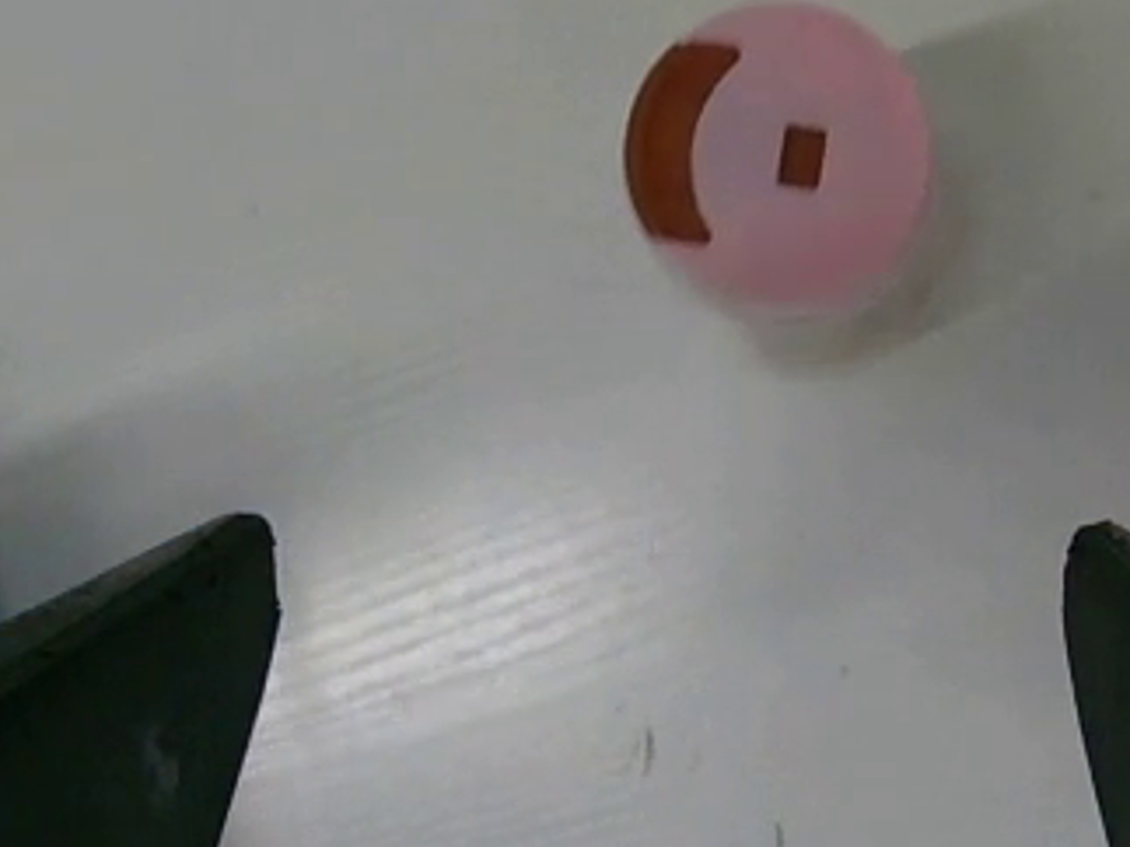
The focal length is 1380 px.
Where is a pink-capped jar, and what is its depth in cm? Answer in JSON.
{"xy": [774, 141], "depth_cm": 20.5}
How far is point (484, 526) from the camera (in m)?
0.319
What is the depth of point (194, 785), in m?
0.127
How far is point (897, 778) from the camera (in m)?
0.307
